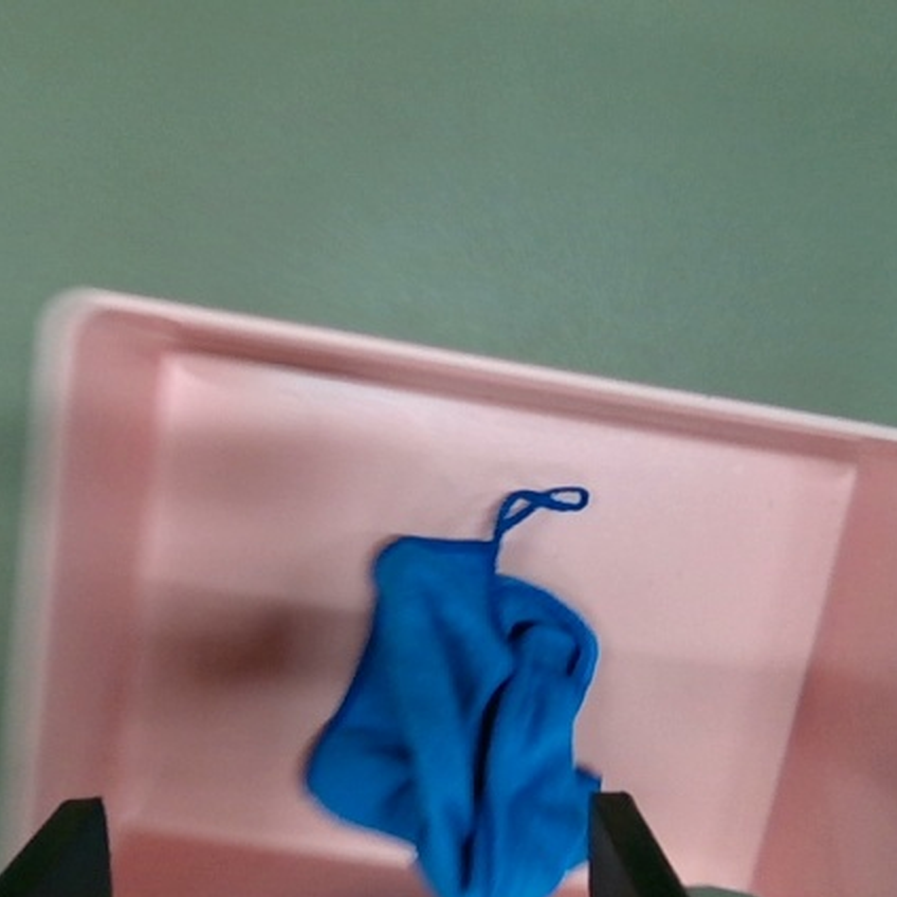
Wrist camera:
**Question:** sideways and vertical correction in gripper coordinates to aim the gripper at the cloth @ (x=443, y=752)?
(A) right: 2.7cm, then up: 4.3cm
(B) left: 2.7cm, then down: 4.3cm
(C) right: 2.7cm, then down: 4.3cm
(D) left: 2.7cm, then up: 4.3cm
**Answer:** C

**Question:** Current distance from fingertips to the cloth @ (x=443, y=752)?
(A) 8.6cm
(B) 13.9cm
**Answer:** B

